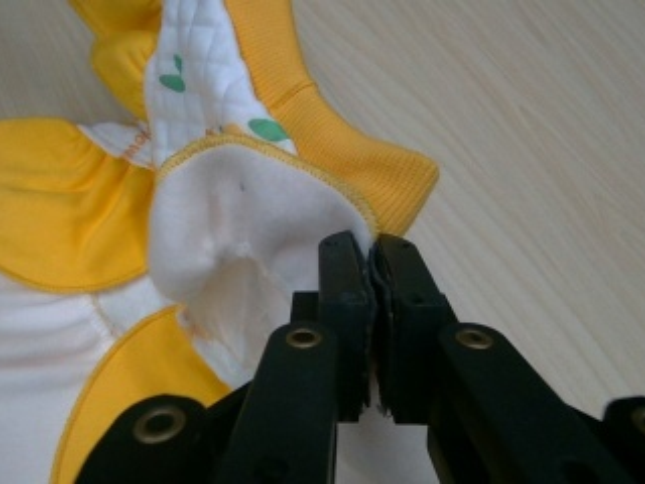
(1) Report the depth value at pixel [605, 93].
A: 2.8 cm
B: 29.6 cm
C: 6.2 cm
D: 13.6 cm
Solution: B
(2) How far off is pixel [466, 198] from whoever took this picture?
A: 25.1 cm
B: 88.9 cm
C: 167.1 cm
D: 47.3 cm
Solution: A
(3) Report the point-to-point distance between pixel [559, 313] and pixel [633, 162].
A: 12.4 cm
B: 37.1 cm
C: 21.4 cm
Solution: A
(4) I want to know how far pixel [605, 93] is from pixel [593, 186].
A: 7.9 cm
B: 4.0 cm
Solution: A
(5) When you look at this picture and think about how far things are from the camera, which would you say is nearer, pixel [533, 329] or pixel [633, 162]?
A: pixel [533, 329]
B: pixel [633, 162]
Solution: A
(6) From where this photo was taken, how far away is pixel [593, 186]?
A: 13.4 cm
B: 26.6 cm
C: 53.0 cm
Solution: B
